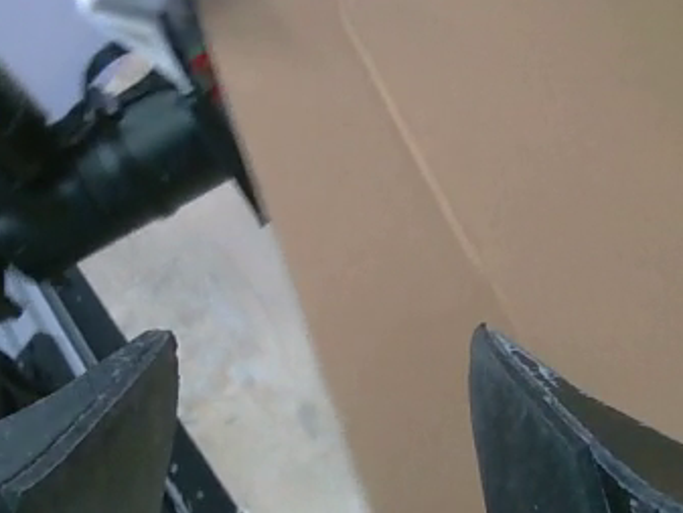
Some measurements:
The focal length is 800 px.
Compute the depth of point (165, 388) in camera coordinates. about 13.9cm
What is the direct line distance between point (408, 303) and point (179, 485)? about 33.8cm
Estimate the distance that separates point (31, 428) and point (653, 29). about 32.3cm
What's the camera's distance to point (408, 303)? about 22.9cm
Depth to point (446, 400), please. about 21.2cm
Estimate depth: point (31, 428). about 9.5cm
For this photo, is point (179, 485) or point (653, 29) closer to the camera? point (653, 29)
